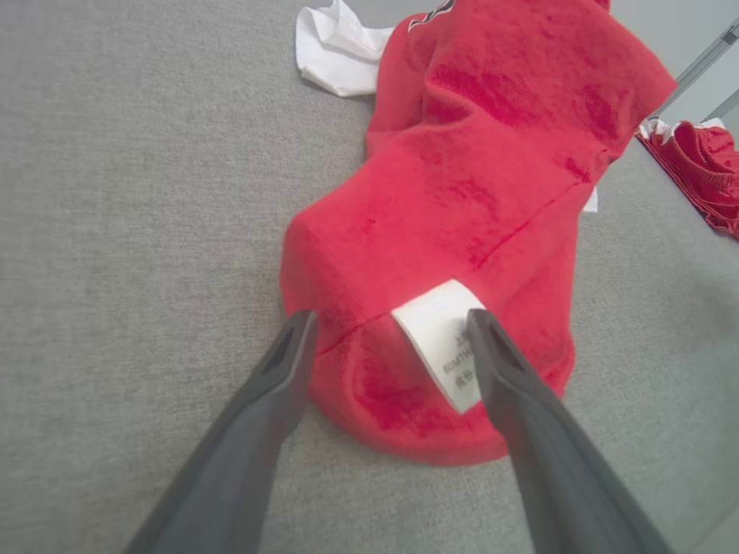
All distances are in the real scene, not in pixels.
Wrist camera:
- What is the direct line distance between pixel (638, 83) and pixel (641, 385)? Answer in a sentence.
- I'd say 15.3 cm.
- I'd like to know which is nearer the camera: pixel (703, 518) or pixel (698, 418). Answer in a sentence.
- Pixel (703, 518) is nearer.
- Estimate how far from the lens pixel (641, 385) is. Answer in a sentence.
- I'd say 19.4 cm.
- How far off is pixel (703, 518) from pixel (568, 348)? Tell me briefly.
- Approximately 13.2 cm.
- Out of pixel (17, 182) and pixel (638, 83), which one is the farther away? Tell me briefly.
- Looks like pixel (638, 83).
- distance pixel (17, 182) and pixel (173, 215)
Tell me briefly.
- Straight line: 4.7 cm.
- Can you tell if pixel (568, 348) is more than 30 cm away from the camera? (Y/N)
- N
